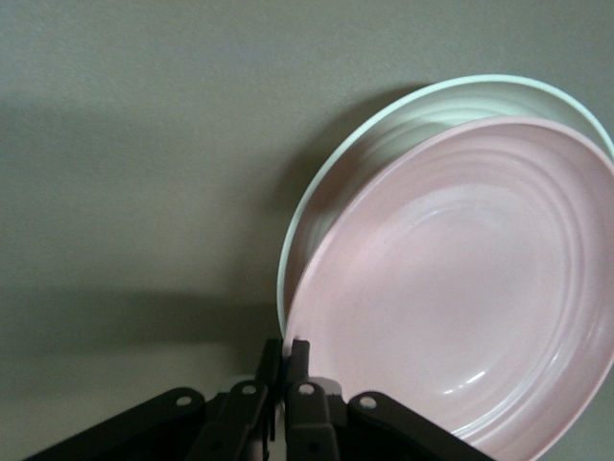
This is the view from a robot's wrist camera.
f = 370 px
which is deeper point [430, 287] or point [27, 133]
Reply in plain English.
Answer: Point [430, 287] is more distant.
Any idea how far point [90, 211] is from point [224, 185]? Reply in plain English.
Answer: It's about 60 mm.
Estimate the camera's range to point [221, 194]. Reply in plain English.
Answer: 175 mm.
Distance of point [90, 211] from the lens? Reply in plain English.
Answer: Somewhere near 165 mm.
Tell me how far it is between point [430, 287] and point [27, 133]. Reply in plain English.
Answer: They're about 192 mm apart.
